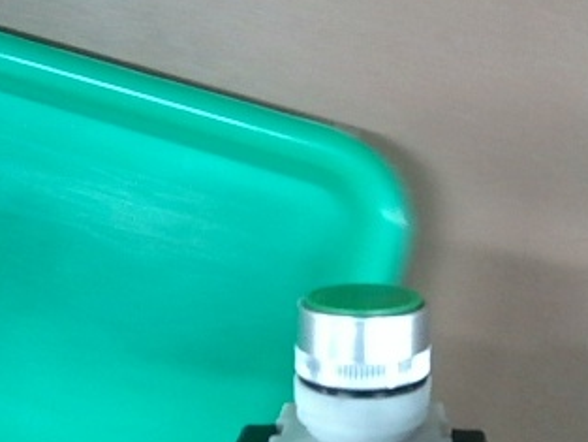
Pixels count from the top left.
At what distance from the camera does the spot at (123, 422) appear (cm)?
27.0 centimetres
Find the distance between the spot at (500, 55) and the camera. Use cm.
21.8 centimetres
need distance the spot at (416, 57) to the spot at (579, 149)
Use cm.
5.9 centimetres
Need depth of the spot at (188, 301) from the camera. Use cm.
25.5 centimetres
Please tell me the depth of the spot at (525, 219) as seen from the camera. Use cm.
22.6 centimetres
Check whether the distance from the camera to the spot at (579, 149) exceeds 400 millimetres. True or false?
false
